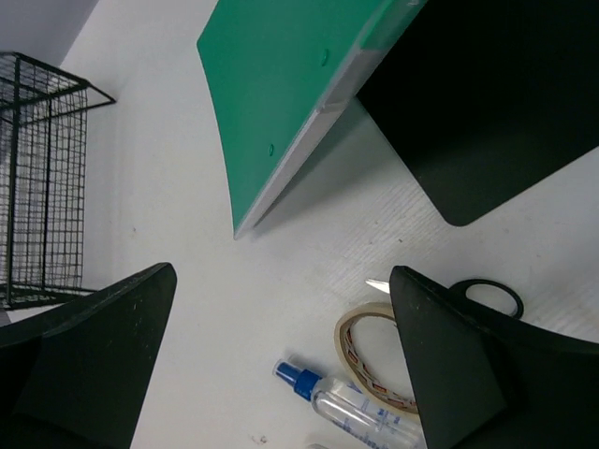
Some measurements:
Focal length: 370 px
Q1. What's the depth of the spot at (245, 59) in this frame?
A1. Somewhere near 28.9 cm.

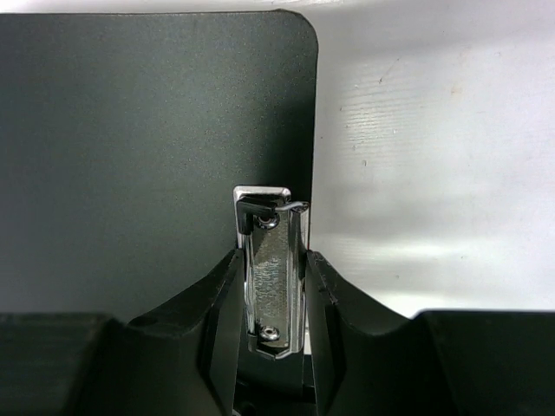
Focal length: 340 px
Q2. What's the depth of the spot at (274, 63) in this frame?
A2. Somewhere near 13.6 cm.

